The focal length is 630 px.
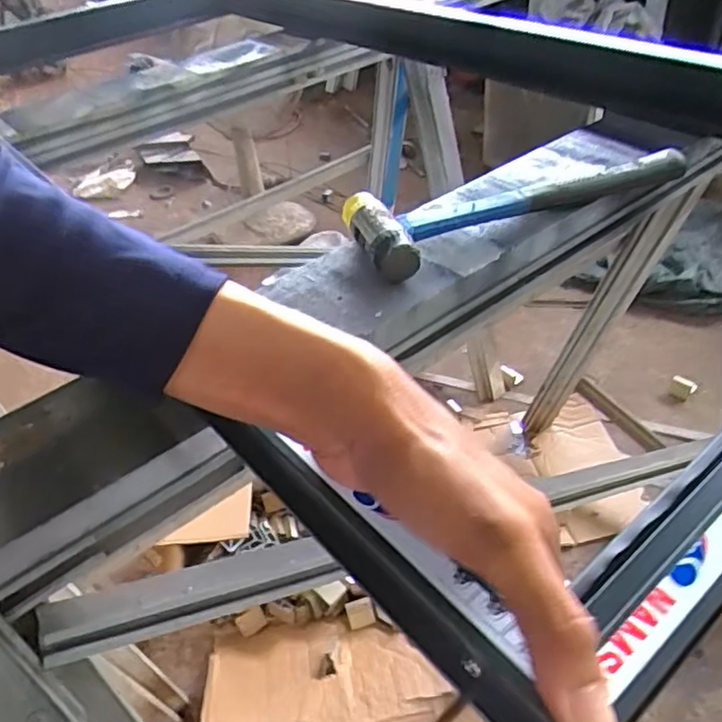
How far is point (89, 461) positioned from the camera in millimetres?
357

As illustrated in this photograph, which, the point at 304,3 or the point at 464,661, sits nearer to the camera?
the point at 464,661

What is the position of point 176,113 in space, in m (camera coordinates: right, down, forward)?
(-0.265, -0.355, 0.904)

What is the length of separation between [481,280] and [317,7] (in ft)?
2.684

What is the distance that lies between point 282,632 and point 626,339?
1.115m

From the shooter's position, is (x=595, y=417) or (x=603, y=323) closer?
(x=603, y=323)

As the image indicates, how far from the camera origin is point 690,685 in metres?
0.979

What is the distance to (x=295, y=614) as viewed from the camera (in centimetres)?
108.7

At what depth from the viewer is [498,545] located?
0.196 m

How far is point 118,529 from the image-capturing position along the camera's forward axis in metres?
0.379

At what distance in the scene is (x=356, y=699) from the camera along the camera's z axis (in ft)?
3.055

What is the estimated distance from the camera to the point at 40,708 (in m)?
0.378

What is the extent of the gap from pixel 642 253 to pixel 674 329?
2.398ft

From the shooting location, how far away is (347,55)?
0.977m

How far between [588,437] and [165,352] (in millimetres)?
1245

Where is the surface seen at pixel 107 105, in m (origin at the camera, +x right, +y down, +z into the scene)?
(-0.334, -0.337, 0.830)

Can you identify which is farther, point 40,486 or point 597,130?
point 597,130

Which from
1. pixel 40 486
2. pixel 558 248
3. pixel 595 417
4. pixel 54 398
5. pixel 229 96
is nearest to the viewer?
pixel 40 486

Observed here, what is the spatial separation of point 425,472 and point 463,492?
0.048ft

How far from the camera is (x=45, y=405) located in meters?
0.391

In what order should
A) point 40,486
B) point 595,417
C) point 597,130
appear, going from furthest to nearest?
point 595,417
point 597,130
point 40,486

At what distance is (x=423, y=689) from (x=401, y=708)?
0.139 ft

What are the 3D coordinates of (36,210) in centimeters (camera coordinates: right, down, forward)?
(-11.6, -5.4, 22.6)
